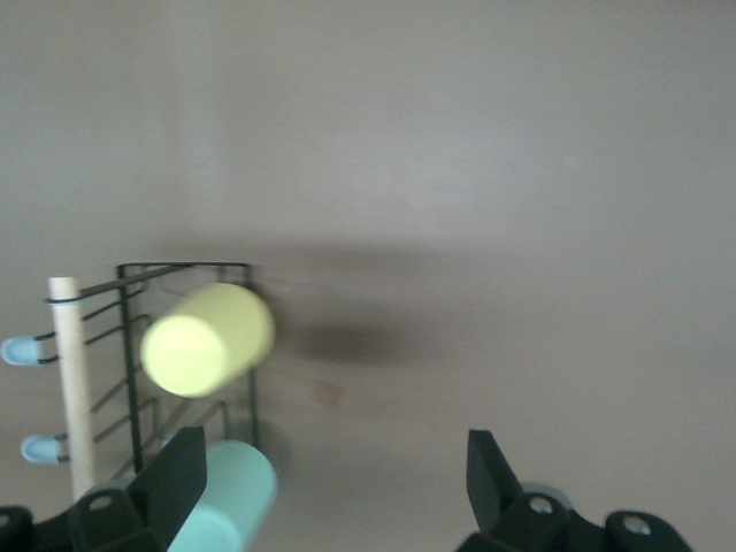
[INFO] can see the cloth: 0.
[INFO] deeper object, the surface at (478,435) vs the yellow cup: The yellow cup.
